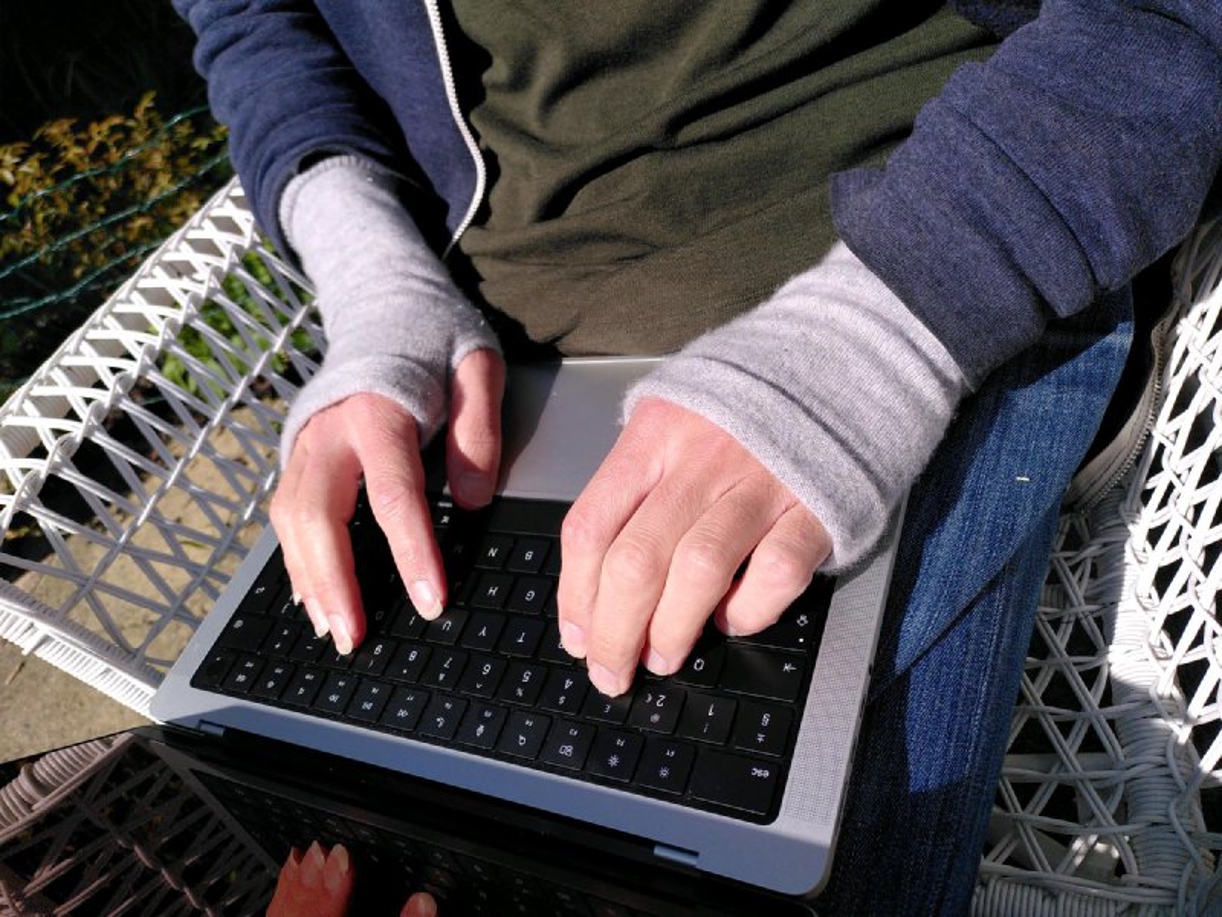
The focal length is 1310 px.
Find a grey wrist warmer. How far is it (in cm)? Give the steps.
Position in the image: (824, 393)
Opposite edges: (717, 329), (927, 460)
Apparent span = sqrt((927 - 717)^2 + (460 - 329)^2) = 248 px
True span ≈ 10.5 cm
Distance from the camera = focal length * true span / apparent span = 1310 * 10.5 / 248 = 55.5 cm
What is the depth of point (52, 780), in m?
0.571
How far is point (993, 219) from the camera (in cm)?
53.0
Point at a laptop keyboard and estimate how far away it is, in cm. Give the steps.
Position in the image: (530, 673)
Opposite edges: (237, 613), (796, 723)
Apparent span = sqrt((796 - 237)^2 + (723 - 613)^2) = 570 px
True span ≈ 25.0 cm
Distance from the camera = focal length * true span / apparent span = 1310 * 25.0 / 570 = 57.5 cm
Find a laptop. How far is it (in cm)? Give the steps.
Position in the image: (536, 700)
Opposite edges: (219, 602), (854, 737)
Apparent span = sqrt((854 - 219)^2 + (737 - 602)^2) = 649 px
True span ≈ 27.9 cm
Distance from the camera = focal length * true span / apparent span = 1310 * 27.9 / 649 = 56.3 cm
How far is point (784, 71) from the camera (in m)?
0.611
